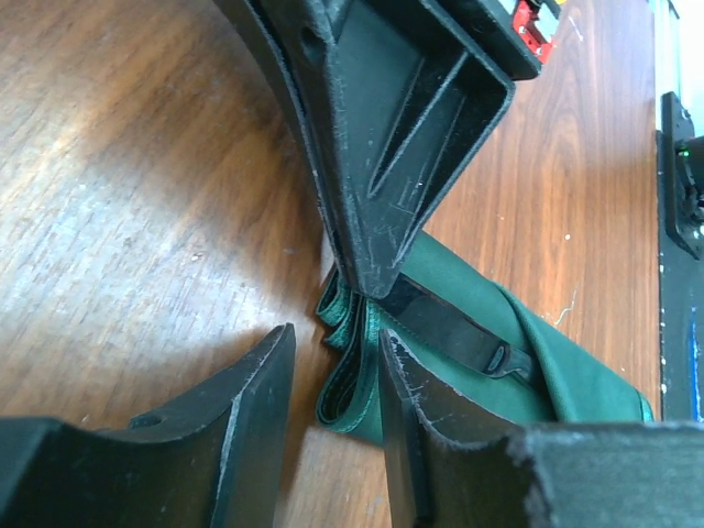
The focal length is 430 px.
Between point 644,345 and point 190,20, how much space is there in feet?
1.275

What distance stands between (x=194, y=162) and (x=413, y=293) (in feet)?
0.314

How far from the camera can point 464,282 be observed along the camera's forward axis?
19.9 centimetres

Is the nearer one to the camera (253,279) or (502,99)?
(502,99)

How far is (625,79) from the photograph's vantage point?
44.0cm

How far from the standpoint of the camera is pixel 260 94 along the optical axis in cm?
16.7

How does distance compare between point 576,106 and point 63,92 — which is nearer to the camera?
point 63,92

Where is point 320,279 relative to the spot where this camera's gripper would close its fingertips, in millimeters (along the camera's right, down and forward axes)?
(-7, -20, 20)

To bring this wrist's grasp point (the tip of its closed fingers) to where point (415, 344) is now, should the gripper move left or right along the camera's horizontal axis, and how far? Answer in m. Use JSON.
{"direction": "right", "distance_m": 0.032}

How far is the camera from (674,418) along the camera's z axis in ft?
1.174

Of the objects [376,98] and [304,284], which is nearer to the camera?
[376,98]

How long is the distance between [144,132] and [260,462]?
108 millimetres

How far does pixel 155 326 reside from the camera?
5.14 inches

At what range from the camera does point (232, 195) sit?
153 millimetres

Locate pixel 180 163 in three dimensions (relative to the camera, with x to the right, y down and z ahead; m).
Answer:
(-0.060, -0.035, 0.144)

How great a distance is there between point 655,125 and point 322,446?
52.2 centimetres

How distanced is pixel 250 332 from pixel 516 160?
0.692 feet

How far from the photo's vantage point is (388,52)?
0.399ft

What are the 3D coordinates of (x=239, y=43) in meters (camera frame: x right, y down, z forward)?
(-0.047, -0.087, 0.165)

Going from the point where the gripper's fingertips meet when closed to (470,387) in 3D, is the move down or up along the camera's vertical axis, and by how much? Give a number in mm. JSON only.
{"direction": "down", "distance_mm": 32}

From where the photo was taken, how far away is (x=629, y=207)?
1.260ft

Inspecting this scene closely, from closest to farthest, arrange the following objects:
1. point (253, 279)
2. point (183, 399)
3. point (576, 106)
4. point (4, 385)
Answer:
1. point (183, 399)
2. point (4, 385)
3. point (253, 279)
4. point (576, 106)

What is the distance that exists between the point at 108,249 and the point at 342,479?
0.374 ft

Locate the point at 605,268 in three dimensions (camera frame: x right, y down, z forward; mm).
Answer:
(192, 1, 331)

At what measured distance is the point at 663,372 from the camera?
364 millimetres

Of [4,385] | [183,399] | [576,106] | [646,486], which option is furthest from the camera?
[576,106]

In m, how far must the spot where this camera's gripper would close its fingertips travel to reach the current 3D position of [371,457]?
0.057
